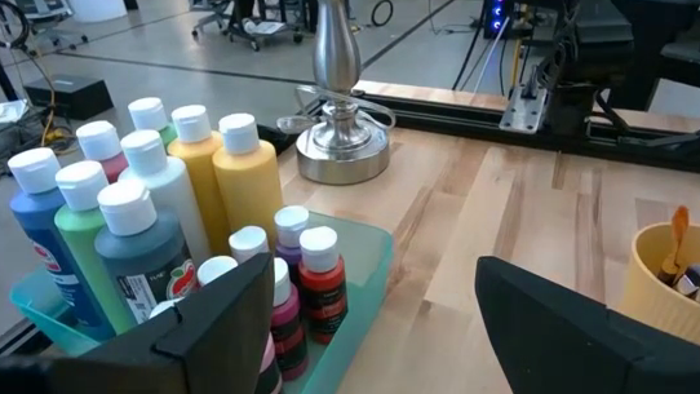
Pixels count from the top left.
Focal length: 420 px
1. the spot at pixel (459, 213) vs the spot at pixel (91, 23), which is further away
the spot at pixel (91, 23)
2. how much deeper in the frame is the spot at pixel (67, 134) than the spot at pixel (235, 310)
2641 mm
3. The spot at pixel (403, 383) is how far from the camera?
309 mm
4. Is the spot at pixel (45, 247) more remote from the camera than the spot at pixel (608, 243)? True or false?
false
